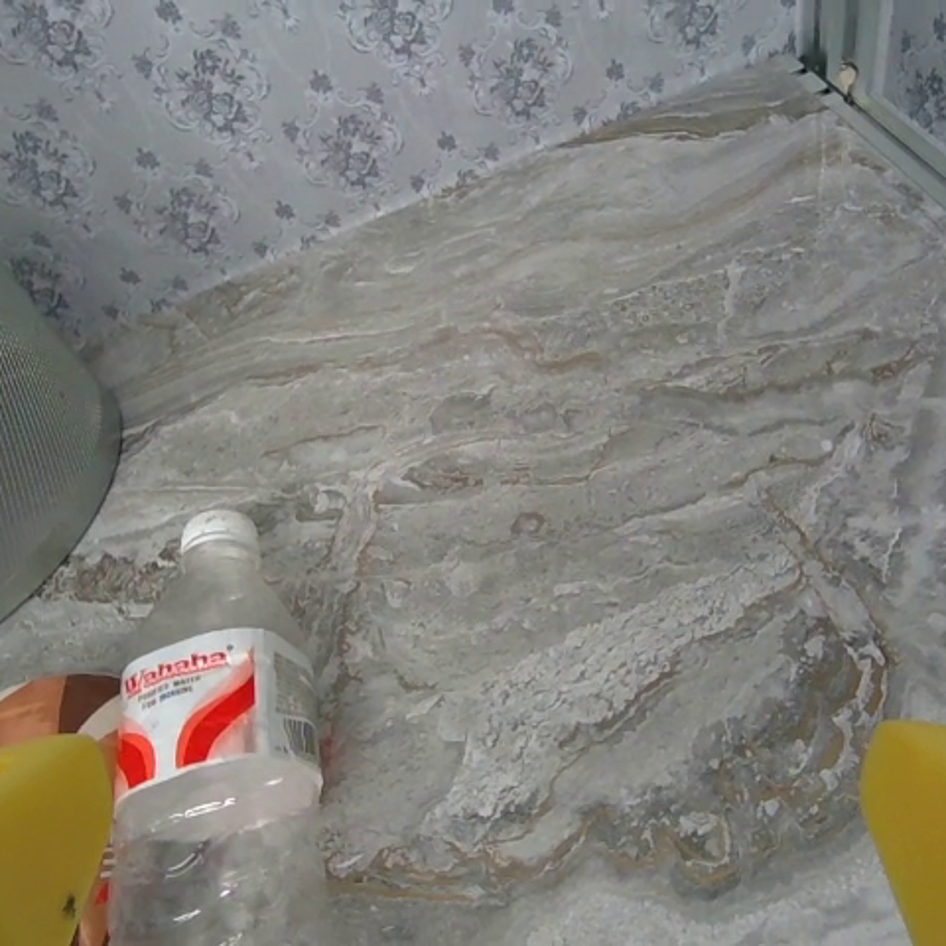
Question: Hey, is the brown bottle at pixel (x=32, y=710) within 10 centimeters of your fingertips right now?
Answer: Nope

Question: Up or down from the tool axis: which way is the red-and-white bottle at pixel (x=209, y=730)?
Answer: down

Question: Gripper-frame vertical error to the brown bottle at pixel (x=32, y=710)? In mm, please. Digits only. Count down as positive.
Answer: 116

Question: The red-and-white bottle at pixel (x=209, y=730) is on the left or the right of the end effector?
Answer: left

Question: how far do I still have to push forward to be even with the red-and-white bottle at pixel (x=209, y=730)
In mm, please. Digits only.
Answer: 117

